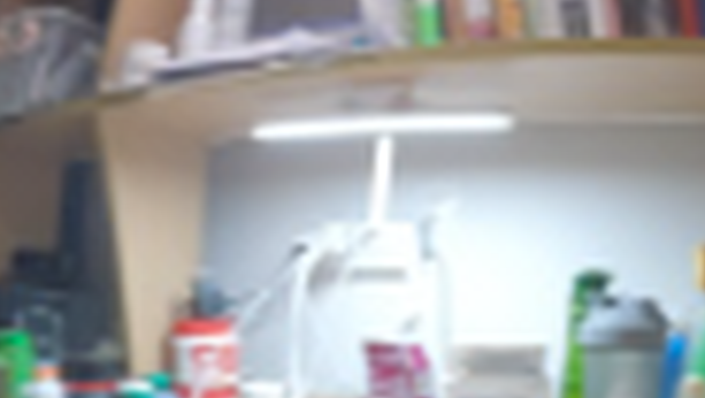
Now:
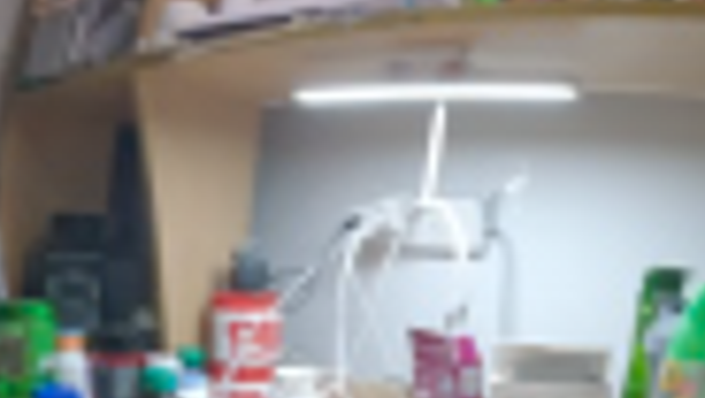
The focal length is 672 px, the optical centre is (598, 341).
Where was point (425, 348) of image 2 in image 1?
[379, 357]
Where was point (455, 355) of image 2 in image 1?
[409, 361]
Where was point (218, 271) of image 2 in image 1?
[175, 300]
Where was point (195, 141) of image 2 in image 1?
[151, 177]
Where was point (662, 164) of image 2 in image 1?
[581, 182]
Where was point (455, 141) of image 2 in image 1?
[399, 169]
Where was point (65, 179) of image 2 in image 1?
[21, 219]
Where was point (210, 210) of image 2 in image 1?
[165, 242]
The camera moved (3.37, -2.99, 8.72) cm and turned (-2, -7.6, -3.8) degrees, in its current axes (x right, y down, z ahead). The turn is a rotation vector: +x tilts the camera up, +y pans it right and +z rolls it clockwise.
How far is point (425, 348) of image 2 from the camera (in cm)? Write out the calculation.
Same point in image 1: (379, 357)
Lens distortion: too large to triangulate
Depth ~ 73.9 cm
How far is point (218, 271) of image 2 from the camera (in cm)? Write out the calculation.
Same point in image 1: (175, 300)
Lens distortion: too large to triangulate
Depth ~ 80.2 cm
